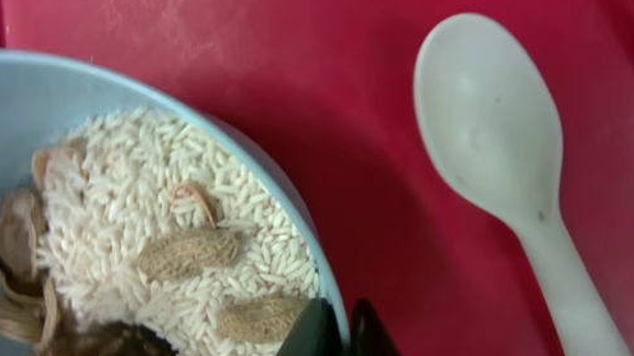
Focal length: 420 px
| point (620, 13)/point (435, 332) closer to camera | Point (620, 13). |
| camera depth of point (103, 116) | 107 millimeters. |
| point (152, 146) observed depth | 107 millimeters. |
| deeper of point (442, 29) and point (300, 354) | Point (442, 29). |
